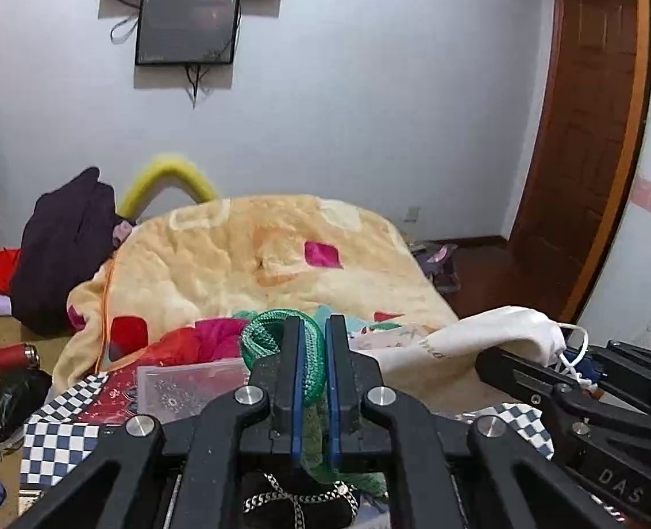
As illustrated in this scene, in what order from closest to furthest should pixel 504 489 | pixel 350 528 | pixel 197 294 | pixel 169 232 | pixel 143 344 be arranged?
pixel 504 489 < pixel 350 528 < pixel 143 344 < pixel 197 294 < pixel 169 232

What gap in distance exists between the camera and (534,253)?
6.737 feet

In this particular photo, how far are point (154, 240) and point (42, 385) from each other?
16.35 inches

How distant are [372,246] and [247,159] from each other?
0.870 m

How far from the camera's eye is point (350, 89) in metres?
1.468

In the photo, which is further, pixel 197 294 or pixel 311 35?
pixel 311 35

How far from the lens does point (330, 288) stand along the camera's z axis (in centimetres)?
66.8

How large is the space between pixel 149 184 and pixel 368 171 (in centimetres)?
104.5

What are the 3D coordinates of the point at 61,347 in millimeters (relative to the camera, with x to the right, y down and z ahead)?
(-595, 201, 624)

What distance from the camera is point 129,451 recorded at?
0.059m

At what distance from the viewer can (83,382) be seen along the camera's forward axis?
14.22 inches

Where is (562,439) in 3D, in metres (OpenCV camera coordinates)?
(0.082, 0.063, 0.091)

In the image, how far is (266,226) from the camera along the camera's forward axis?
31.29 inches

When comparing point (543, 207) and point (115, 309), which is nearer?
point (115, 309)

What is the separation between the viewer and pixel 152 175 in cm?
132.8

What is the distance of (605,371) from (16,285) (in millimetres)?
935

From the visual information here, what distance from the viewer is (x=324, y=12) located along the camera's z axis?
124.2 cm
